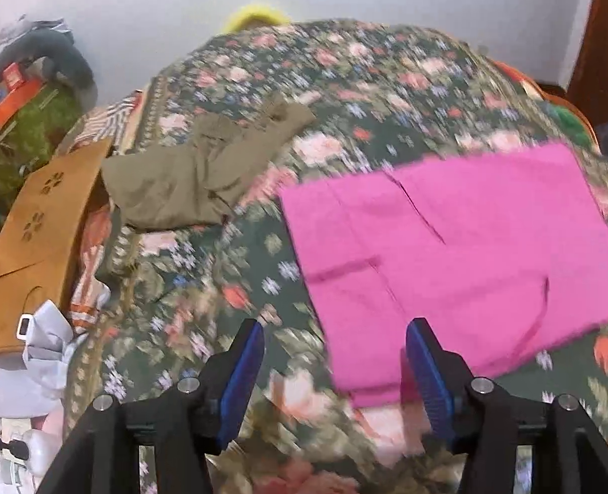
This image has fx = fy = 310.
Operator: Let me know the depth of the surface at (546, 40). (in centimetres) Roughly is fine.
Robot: I'd estimate 122 centimetres.
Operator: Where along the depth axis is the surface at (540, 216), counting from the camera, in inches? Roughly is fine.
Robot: It's about 9 inches away.
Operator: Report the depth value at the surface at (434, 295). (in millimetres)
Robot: 164 millimetres.
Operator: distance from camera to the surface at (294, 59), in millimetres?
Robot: Roughly 578 millimetres from the viewpoint.
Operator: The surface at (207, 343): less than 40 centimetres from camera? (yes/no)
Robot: Yes.
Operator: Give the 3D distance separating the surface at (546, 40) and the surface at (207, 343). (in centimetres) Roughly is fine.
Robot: I get 243 centimetres.
